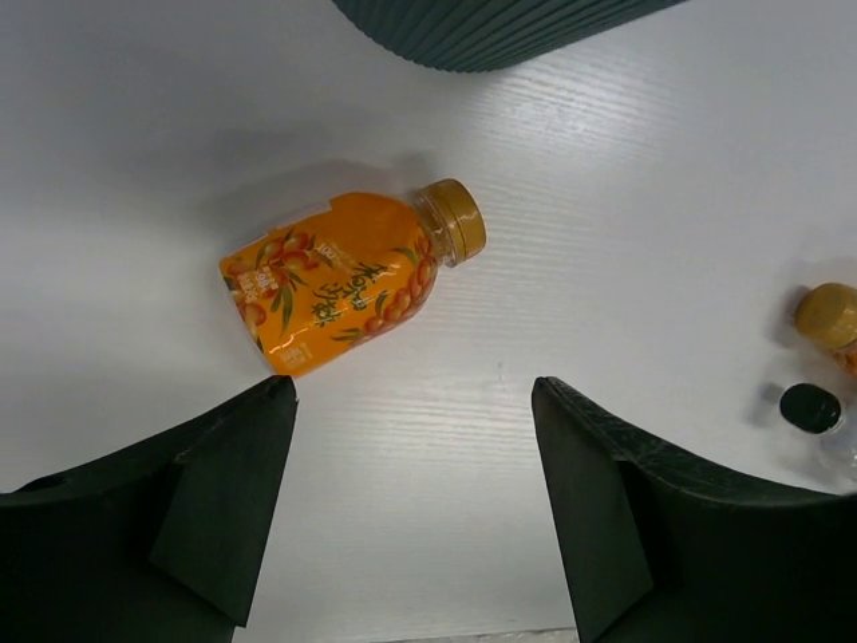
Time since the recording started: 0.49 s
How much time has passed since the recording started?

0.49 s

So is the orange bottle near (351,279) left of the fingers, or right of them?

Confirmed: left.

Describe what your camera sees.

An orange bottle with a fruit-patterned label lies on a pale tabletop beyond two dark gripper jaws, with a ribbed dark green object at the top and parts of two more bottles at the right edge.

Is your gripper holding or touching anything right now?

No, the gripper's jaws are open with nothing between them.

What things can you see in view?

I can see an orange bottle with a gold cap, a ribbed dark green object, a partly visible gold-capped bottle, a partly visible clear item with a dark cap, a pale tabletop and two dark gripper jaws.

